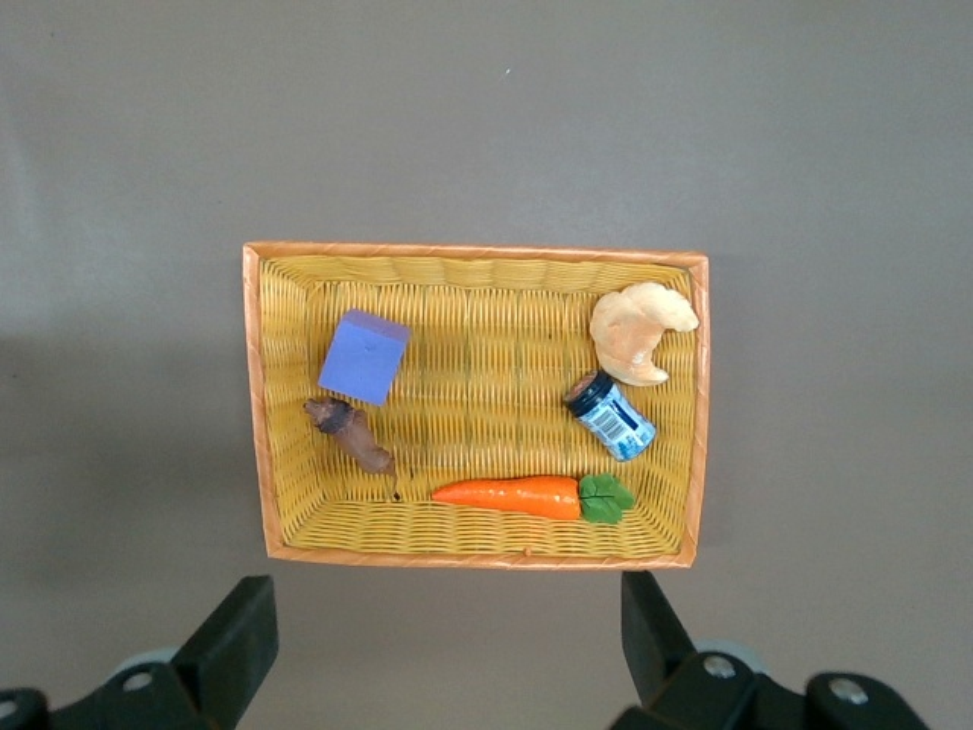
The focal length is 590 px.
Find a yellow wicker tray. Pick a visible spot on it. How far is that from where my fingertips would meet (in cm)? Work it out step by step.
Where the fingertips would meet: pixel (451, 581), depth ≈ 16.4 cm
Yellow wicker tray: pixel (494, 315), depth ≈ 56.1 cm
Ahead = object depth - fingertip depth = 56.1 - 16.4 = 39.7 cm
Right of the fingertips ≈ 1.6 cm
Down from the fingertips ≈ -10.9 cm
Total distance = sqrt(ahead^2 + right^2 + down^2) = sqrt(39.7^2 + 1.6^2 + (-10.9)^2) = 41.2 cm
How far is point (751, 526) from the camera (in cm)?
59.9
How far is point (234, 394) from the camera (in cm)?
57.6
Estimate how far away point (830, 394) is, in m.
0.58
